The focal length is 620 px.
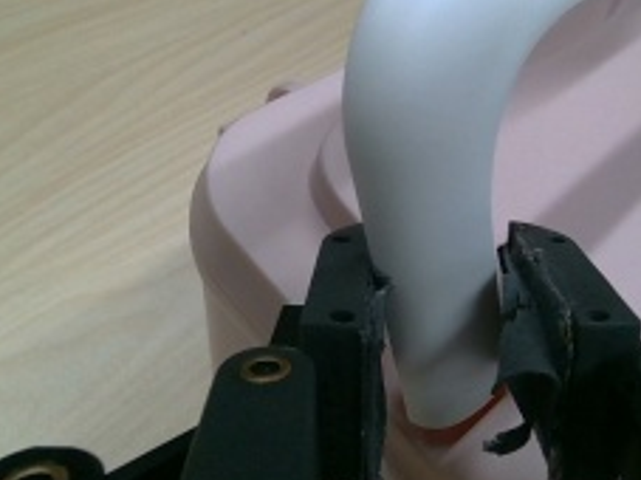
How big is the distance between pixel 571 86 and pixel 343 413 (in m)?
0.132

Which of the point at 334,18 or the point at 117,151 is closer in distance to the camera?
the point at 117,151

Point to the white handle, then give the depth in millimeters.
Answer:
(430, 176), 76 millimeters

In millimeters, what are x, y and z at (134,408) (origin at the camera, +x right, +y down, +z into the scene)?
(-72, 66, 248)

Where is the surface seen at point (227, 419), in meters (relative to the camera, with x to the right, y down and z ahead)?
(-0.009, 0.018, 0.064)

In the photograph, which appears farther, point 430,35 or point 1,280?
point 1,280

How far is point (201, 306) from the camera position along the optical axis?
27.4 centimetres

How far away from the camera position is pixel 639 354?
70 mm

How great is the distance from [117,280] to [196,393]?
62 mm

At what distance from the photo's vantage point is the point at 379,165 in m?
0.077

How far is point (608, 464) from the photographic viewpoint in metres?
0.074

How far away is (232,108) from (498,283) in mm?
270

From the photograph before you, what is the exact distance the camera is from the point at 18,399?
0.245 metres

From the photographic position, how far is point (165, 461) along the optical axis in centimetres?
6.9

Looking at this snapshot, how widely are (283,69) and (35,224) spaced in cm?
15.8

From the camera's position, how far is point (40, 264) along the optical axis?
277 millimetres

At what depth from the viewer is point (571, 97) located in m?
0.165

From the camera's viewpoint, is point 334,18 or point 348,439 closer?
point 348,439
